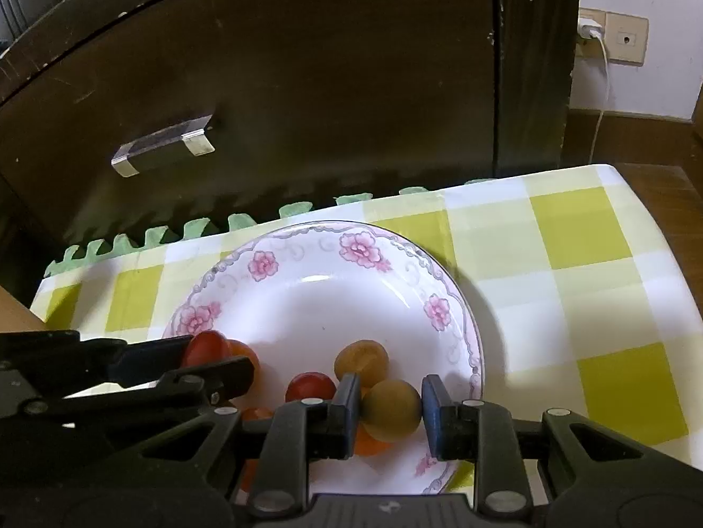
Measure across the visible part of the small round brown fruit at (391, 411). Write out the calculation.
True span ≈ 2.3 cm
Endpoints: (391, 379), (391, 442)
Span in pixels = 442 - 379 = 63 px
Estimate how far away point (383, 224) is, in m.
0.257
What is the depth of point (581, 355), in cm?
19.3
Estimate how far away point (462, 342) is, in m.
0.179
